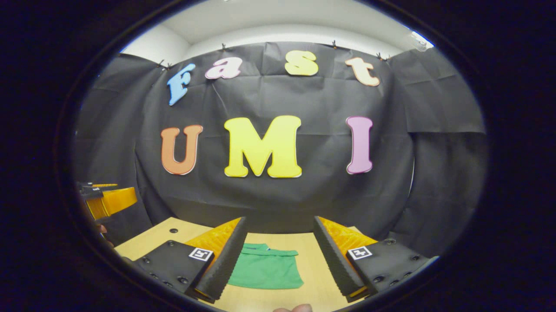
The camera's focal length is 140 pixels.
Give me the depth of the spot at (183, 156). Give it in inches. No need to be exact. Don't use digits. Twenty-four inches.
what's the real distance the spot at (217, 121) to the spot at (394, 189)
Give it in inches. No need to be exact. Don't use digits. Forty-one inches.
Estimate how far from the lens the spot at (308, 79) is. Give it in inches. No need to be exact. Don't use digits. Twenty-five inches.
